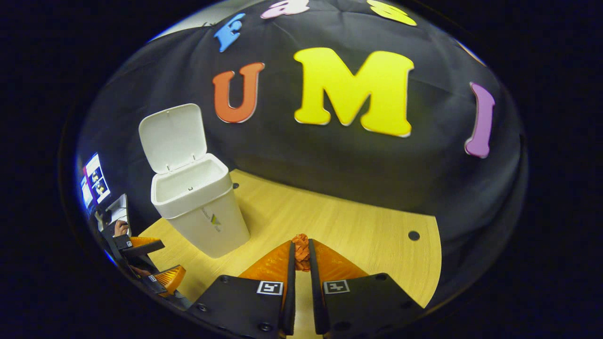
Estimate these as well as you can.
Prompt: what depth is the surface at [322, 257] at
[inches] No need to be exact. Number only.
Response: 4

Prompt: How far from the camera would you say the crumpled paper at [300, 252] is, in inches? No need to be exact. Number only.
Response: 5

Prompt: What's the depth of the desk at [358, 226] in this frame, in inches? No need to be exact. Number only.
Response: 18

